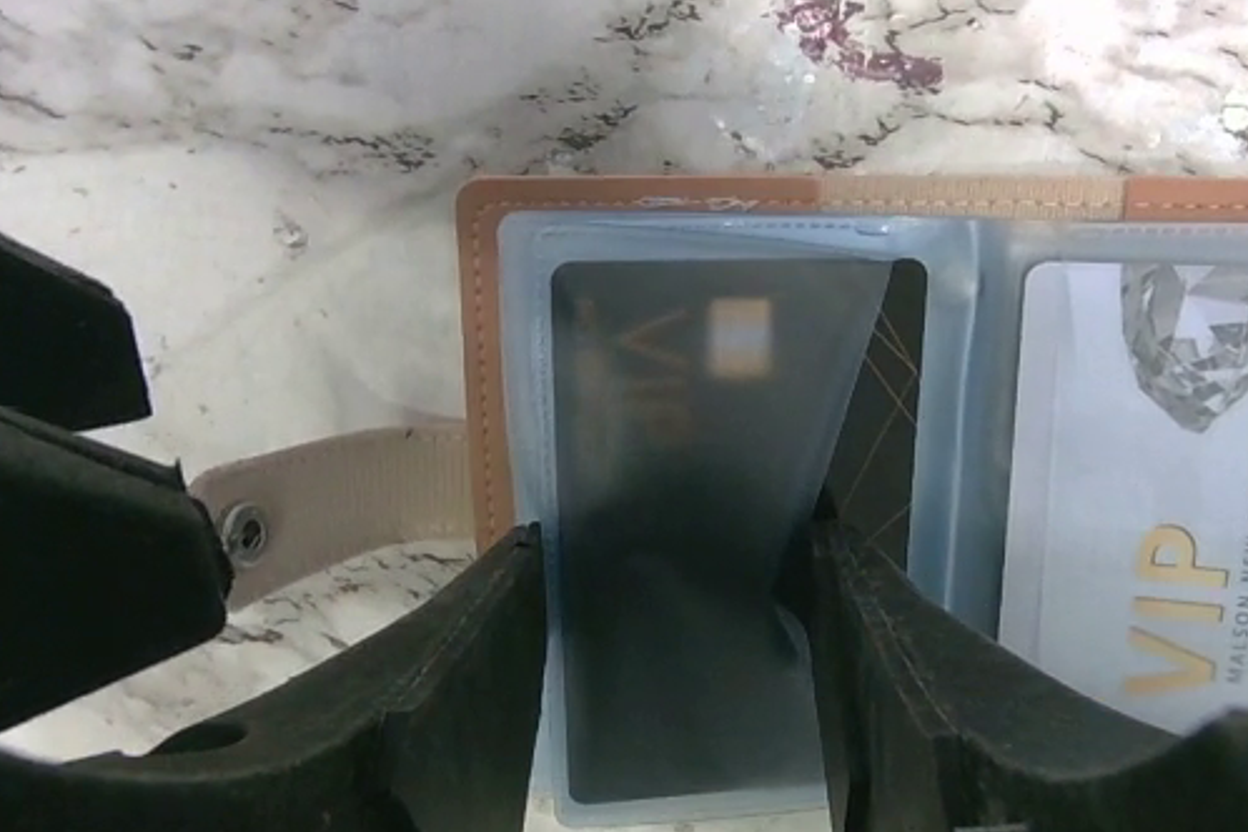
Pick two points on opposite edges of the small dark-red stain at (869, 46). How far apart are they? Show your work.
Physical span ≈ 2.6 cm
Edge pixels: (779, 7), (940, 77)
Apparent span = √((940 − 779)² + (77 − 7)²) = 176 px
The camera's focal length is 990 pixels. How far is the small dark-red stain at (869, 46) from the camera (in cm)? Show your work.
Depth = focal length × physical span ÷ apparent span = 990 × 2.6 ÷ 176 = 14.6 cm
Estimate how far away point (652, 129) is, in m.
0.153
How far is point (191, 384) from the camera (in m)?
0.185
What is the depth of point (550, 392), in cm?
13.8
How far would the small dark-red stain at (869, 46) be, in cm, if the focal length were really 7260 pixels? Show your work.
Depth = focal length × physical span ÷ apparent span = 7260 × 2.6 ÷ 176 = 107.2 cm
